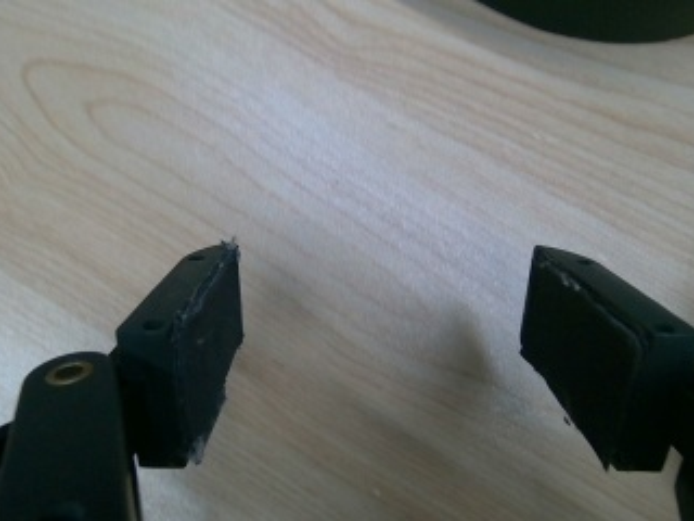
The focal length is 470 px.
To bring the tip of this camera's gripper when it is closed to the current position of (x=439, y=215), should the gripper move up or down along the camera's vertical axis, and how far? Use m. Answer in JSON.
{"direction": "up", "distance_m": 0.018}

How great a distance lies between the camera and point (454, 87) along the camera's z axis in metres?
0.135

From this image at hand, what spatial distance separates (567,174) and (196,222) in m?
0.100

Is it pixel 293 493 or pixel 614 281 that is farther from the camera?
pixel 293 493

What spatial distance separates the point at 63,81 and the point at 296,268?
0.082m

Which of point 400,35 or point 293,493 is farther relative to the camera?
point 400,35

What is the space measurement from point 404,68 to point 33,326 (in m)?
0.117

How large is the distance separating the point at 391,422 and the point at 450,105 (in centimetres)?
8.7

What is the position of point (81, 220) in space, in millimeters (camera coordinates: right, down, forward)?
(-66, -10, 116)

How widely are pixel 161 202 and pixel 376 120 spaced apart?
0.061 metres

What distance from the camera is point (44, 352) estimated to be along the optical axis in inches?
4.19

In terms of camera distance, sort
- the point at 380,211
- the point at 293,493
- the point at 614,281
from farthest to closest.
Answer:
the point at 380,211
the point at 293,493
the point at 614,281

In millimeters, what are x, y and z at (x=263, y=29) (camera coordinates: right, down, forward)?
(-24, -67, 135)

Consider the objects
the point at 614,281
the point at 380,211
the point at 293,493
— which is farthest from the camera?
the point at 380,211

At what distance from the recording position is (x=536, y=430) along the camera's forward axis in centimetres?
11.0

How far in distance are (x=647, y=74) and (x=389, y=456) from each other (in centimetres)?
13.4

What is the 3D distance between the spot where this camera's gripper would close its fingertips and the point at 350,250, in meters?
0.013

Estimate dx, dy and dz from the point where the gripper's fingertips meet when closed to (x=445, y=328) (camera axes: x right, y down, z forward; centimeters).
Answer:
(1.6, 1.0, 0.3)

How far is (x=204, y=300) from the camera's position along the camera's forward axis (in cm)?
7.5

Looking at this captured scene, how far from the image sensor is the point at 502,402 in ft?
0.366

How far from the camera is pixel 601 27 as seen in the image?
0.138 meters

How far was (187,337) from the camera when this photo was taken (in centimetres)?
6.8

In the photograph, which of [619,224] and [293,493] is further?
[619,224]

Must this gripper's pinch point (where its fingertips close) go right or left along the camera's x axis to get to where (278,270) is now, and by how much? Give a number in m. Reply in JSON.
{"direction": "left", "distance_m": 0.025}

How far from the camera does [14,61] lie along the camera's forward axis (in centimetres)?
12.6

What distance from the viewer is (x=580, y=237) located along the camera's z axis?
12.5 cm

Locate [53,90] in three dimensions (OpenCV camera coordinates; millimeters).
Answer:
(-79, -46, 125)
